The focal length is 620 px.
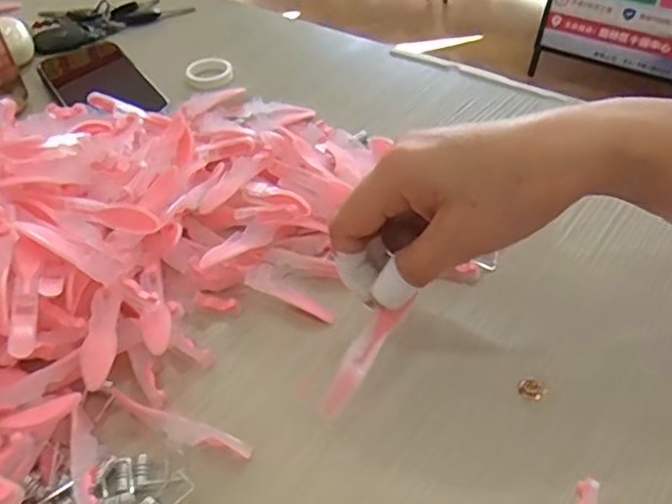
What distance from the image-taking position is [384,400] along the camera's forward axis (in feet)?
0.99

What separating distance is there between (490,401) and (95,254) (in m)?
0.21

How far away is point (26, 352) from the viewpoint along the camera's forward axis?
27.3 cm

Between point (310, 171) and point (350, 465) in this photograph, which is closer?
point (350, 465)

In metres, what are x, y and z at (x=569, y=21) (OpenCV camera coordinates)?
(0.663, -0.652, 1.751)

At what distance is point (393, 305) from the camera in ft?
0.95

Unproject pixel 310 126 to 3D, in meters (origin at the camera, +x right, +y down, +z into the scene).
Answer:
(-0.020, -0.095, 0.467)

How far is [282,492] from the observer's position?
0.27 m

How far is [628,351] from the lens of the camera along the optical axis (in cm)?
32.3

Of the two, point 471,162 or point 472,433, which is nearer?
point 471,162

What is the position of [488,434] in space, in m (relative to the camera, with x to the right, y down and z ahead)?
(0.072, 0.086, 0.292)

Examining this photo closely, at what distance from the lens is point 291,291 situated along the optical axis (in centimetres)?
34.7

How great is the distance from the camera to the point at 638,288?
0.35 m

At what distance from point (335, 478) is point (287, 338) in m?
0.09

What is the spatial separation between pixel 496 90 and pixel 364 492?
36.0cm

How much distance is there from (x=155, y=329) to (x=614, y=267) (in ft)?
0.85

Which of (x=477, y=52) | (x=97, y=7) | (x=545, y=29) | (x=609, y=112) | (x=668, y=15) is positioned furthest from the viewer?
(x=477, y=52)

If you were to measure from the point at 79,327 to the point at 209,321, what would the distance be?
0.07 metres

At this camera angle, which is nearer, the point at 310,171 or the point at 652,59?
the point at 310,171

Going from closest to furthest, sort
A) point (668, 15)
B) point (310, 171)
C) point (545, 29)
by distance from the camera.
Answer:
point (310, 171), point (668, 15), point (545, 29)

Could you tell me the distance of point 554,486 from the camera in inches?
10.64

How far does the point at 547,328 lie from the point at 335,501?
0.483ft

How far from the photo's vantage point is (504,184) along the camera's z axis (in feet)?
0.80
